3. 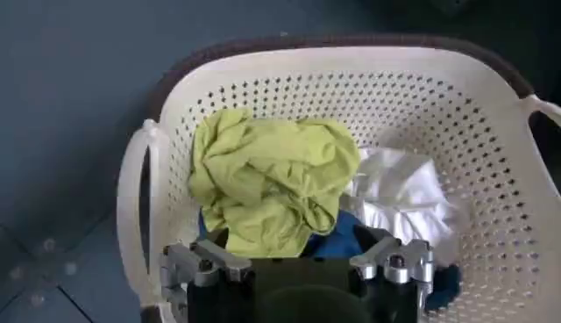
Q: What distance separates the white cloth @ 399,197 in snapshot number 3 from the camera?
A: About 35.1 centimeters.
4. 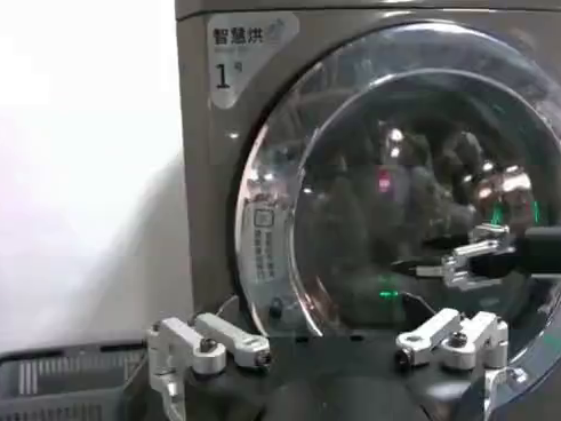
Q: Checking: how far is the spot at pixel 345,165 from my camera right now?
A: Depth: 55.9 centimeters.
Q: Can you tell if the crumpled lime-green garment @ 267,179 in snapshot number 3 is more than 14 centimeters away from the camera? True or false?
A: True
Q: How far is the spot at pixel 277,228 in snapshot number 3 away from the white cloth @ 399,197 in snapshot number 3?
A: Somewhere around 15.3 centimeters.
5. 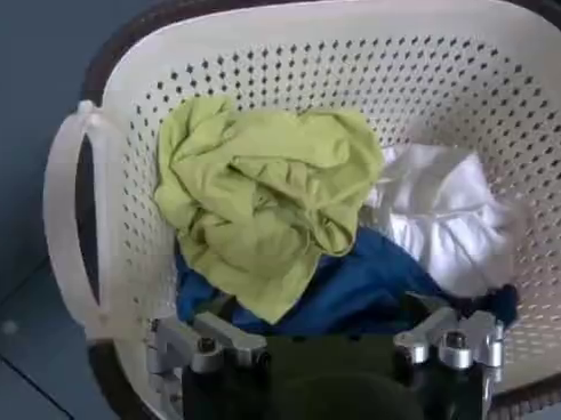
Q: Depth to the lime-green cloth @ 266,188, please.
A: 32.4 centimeters, roughly.
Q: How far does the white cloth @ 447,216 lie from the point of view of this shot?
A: Estimated at 33.2 centimeters.
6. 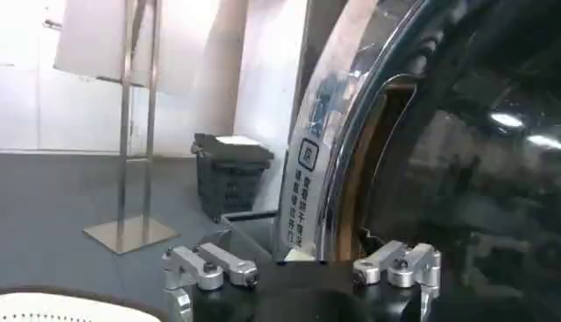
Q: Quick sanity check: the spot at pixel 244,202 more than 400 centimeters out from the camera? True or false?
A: False
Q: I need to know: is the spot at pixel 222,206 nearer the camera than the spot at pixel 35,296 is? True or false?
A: False
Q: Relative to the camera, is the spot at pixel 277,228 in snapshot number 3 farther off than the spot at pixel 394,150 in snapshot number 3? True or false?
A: False
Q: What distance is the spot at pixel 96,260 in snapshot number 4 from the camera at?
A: Somewhere near 141.7 centimeters.
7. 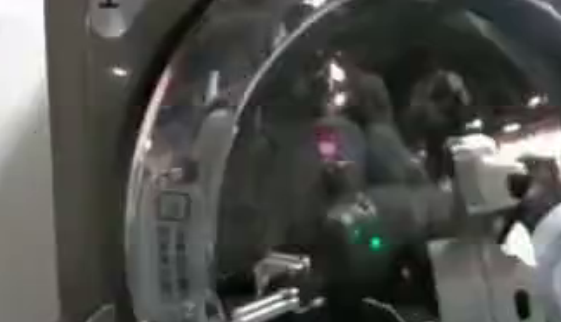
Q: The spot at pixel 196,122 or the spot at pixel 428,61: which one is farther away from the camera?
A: The spot at pixel 428,61 is farther.
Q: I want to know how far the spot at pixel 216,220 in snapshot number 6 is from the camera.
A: I'd estimate 169.1 centimeters.
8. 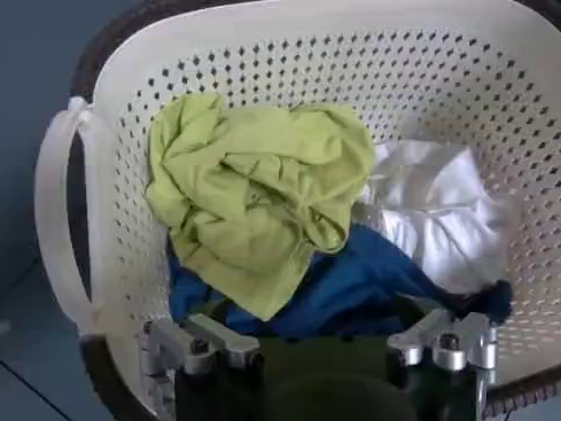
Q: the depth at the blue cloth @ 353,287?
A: It's 33.0 centimeters away.
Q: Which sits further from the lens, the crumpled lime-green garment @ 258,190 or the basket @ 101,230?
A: The crumpled lime-green garment is the more distant one.
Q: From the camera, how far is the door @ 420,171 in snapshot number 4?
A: About 56.7 centimeters.
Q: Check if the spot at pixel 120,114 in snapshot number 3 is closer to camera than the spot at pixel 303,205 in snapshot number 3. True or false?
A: False
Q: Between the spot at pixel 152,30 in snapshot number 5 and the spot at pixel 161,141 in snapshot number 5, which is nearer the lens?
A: Going with the spot at pixel 152,30 in snapshot number 5.
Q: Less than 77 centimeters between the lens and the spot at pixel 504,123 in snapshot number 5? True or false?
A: True
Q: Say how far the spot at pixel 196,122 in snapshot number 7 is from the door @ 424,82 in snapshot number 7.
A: 23.0 centimeters or so.
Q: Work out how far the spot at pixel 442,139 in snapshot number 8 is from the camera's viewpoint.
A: Somewhere near 41.1 centimeters.
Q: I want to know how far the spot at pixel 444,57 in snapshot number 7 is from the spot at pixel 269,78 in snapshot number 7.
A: Just about 18.2 centimeters.
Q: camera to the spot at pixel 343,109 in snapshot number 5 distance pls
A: About 36.7 centimeters from the camera.
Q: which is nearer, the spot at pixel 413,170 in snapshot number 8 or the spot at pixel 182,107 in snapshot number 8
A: The spot at pixel 182,107 in snapshot number 8, by the look of it.
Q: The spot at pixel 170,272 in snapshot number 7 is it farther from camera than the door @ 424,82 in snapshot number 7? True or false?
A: False
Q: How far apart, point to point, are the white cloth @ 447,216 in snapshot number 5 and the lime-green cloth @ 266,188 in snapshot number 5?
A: Best guess: 16.5 centimeters.
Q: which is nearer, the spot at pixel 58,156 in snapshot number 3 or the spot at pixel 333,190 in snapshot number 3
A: Closer: the spot at pixel 333,190 in snapshot number 3
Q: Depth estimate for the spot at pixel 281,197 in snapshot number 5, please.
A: 33.0 centimeters from the camera.
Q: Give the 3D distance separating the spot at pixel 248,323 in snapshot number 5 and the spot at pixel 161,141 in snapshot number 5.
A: Just about 16.6 centimeters.
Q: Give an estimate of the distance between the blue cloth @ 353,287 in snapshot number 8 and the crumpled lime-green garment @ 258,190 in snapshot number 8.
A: The distance is about 11.9 centimeters.
